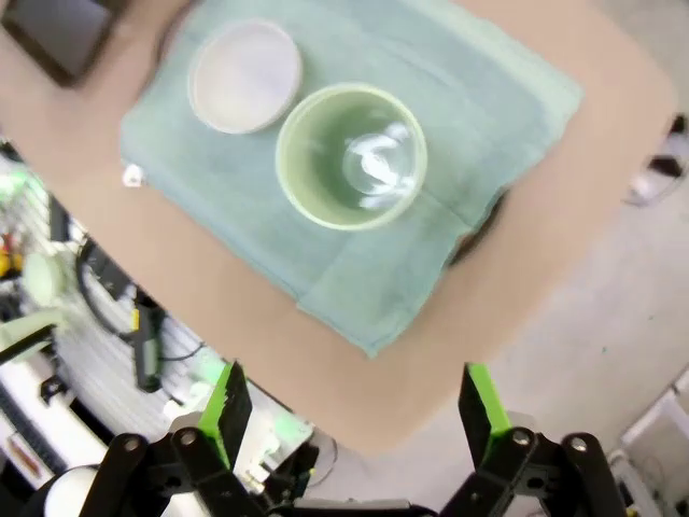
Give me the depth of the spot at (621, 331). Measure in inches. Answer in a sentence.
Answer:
From the viewpoint of this photo, the spot at (621, 331) is 48.2in away.
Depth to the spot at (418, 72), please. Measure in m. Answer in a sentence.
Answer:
Looking through the camera, the spot at (418, 72) is about 0.340m away.
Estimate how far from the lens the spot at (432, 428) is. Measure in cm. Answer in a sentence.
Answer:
Measured from the camera, the spot at (432, 428) is 144.9cm away.
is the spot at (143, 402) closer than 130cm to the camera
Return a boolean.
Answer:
True
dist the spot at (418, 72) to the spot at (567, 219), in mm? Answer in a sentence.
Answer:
As the crow flies, the spot at (418, 72) to the spot at (567, 219) is 211mm.
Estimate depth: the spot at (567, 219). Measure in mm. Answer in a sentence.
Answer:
The spot at (567, 219) has a depth from the camera of 357mm.
